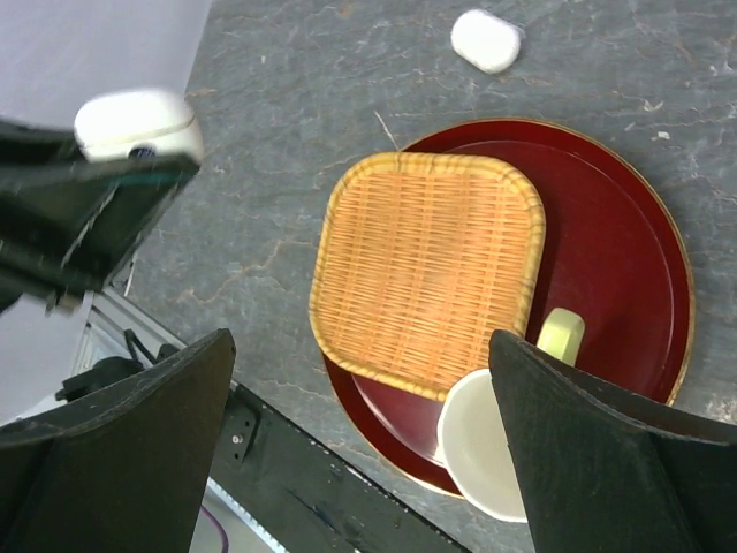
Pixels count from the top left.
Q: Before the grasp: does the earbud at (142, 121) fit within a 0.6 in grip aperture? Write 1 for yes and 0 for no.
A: 0
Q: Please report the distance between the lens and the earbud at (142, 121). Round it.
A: The depth is 8 in.
